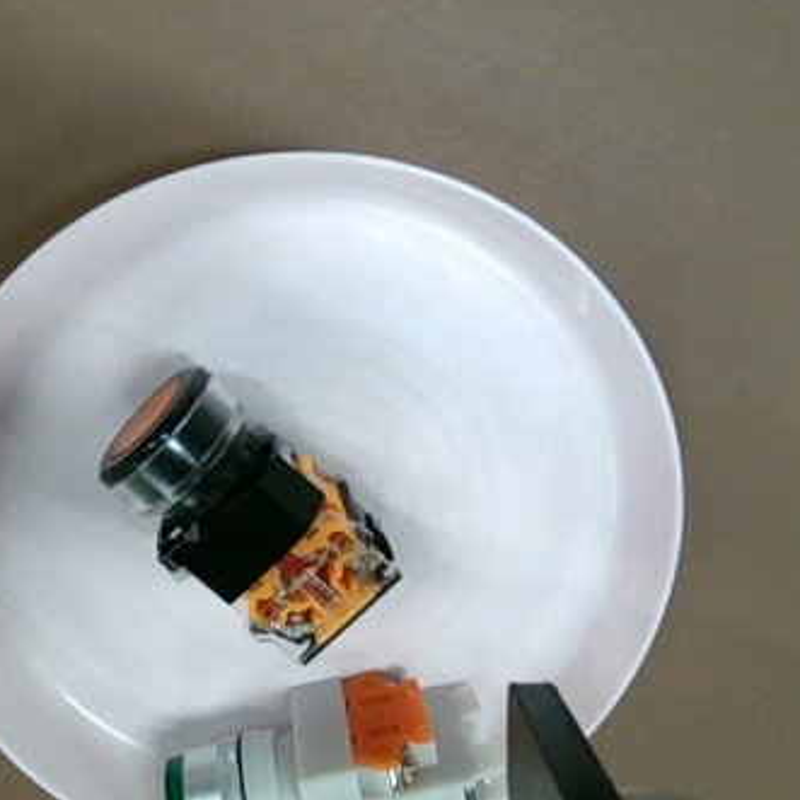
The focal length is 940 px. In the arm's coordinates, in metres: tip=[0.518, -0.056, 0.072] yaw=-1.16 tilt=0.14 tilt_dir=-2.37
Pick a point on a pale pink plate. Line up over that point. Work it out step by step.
Pale pink plate: pixel (482, 383)
Going straight down, the gripper lands at: (232, 581)
Offset right in the image ≈ 0.062 m
Offset up in the image ≈ 0.036 m
Image right, in the arm's axes = (cos(yaw), sin(yaw)) = (cos(-1.16), sin(-1.16)) = (0.399, -0.917)
Image up, in the arm's axes = (-sin(yaw), cos(yaw)) = (0.917, 0.399)
Move = offset right × image right + offset up × image up = 0.062 × (0.399, -0.917) + 0.036 × (0.917, 0.399) = (0.058, -0.042) m
Goal = tip + move = (0.518, -0.056) + (0.058, -0.042) = (0.576, -0.098) m
Length of the move = √(0.058² + (-0.042)²) = 0.072 m
Already lined up (within 0.02 m)? 0.072 ≥ 0.02, so no
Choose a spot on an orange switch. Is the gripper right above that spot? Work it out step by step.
Orange switch: pixel (240, 501)
Going straight down, the gripper lands at: (232, 581)
Offset right in the image ≈ 0.003 m
Offset up in the image ≈ 0.018 m
Image right, in the arm's axes = (cos(yaw), sin(yaw)) = (cos(-1.16), sin(-1.16)) = (0.399, -0.917)
Image up, in the arm's axes = (-sin(yaw), cos(yaw)) = (0.917, 0.399)
Move = offset right × image right + offset up × image up = 0.003 × (0.399, -0.917) + 0.018 × (0.917, 0.399) = (0.018, 0.004) m
Goal = tip + move = (0.518, -0.056) + (0.018, 0.004) = (0.536, -0.052) m
Length of the move = √(0.018² + 0.004²) = 0.018 m
Lined up (within 0.02 m)? 0.018 < 0.02, so yes
